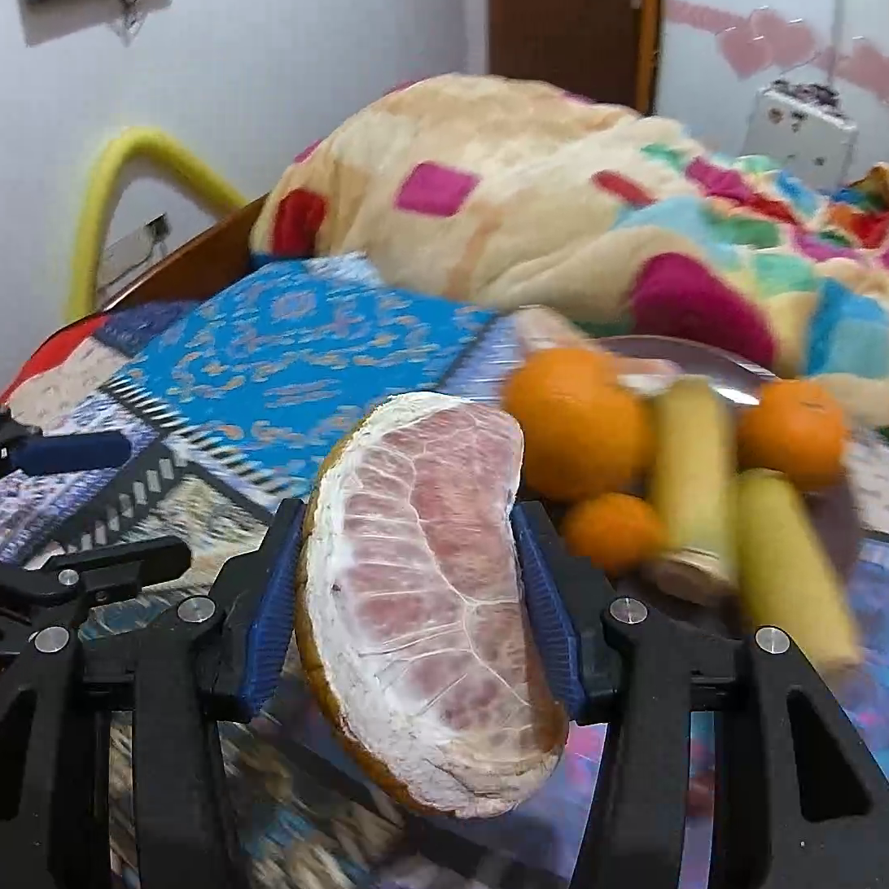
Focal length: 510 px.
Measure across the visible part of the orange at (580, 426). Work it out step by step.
Real size ≈ 5.9 cm
Edges: (558, 348), (599, 493)
Size in pixels = √((599 - 558)² + (493 - 348)²) = 151 px
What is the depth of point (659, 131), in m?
0.753
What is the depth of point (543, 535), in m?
0.101
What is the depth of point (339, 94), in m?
1.600
